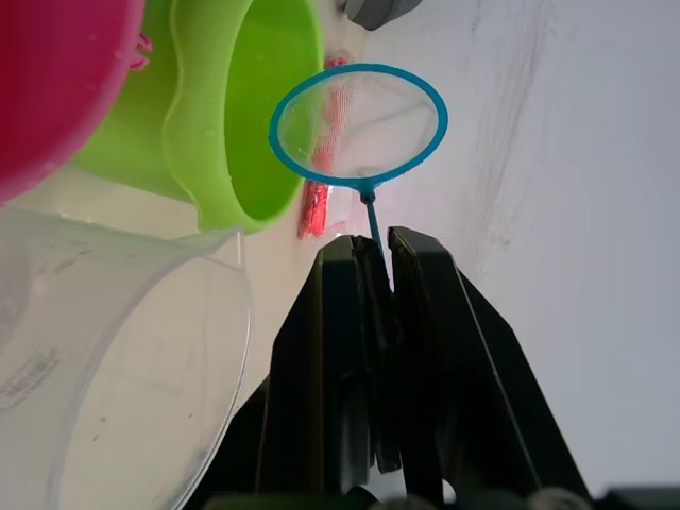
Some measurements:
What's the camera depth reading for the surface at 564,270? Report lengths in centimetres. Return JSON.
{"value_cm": 64.4}
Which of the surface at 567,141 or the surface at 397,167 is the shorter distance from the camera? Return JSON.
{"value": "surface at 397,167"}
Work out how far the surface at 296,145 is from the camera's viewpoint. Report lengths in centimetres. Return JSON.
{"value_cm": 17.1}
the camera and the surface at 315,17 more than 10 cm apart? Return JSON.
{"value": true}
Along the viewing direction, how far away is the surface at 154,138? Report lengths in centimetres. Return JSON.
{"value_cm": 14.8}
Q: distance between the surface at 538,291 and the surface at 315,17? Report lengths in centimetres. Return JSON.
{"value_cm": 59.0}
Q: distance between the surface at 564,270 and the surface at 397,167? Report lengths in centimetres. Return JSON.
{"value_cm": 57.9}
